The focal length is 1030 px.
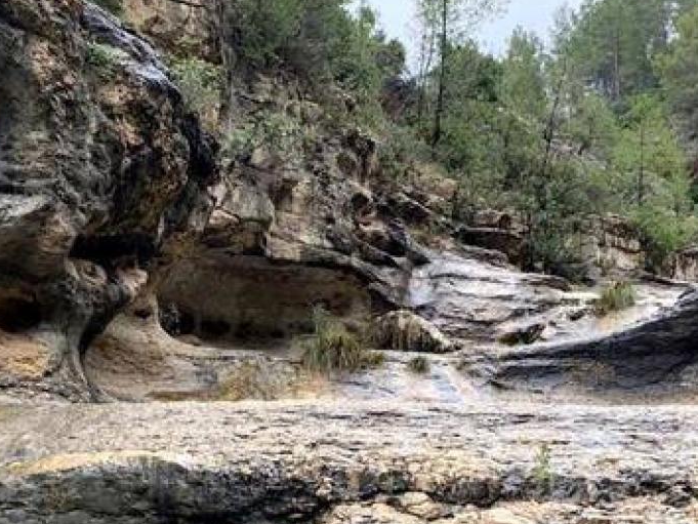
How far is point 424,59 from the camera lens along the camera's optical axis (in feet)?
110

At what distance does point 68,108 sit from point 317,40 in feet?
44.8

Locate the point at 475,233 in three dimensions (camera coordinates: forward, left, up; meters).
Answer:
(28.94, -3.37, 0.80)

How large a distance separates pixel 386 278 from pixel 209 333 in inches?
160

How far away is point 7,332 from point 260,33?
12.9 m

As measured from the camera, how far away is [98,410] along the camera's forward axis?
30.1ft

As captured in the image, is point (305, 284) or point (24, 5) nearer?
point (24, 5)

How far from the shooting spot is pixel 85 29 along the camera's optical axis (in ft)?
45.0

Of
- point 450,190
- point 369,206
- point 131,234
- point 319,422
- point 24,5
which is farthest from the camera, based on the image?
point 450,190

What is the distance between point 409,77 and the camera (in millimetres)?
33153

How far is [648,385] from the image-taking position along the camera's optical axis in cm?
1616

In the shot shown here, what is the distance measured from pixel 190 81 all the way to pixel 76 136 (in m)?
5.22

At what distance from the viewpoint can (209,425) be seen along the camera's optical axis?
337 inches

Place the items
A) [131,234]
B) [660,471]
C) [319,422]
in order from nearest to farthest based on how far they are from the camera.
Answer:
[660,471], [319,422], [131,234]

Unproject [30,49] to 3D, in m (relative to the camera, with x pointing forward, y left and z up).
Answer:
(12.37, 3.95, 2.62)

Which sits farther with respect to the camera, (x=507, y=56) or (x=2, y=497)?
(x=507, y=56)

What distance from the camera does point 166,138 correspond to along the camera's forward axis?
1452cm

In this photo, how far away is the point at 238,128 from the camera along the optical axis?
20.5 meters

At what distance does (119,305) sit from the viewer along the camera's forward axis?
14560 millimetres

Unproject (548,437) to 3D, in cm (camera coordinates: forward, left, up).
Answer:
(804, -148, -132)

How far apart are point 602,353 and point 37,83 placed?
9463 mm

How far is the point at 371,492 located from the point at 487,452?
3.02 feet

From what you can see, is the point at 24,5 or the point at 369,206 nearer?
the point at 24,5
